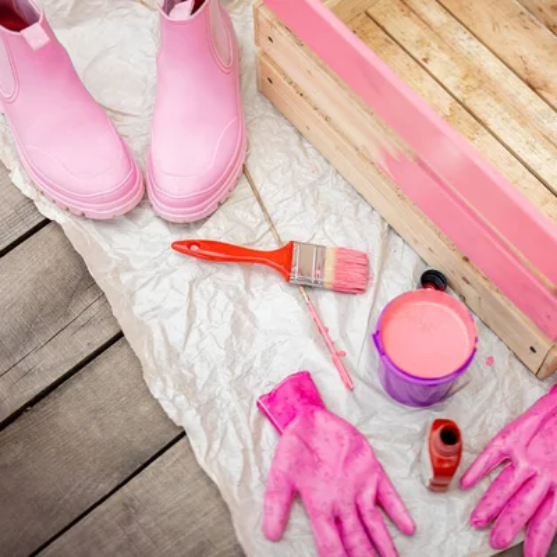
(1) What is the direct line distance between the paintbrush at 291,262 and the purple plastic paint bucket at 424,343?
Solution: 0.18 m
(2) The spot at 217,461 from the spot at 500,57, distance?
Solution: 0.55 m
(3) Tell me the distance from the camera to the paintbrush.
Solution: 1.60 m
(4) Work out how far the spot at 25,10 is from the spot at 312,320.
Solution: 0.45 m
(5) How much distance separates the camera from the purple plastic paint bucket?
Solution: 1.52 m
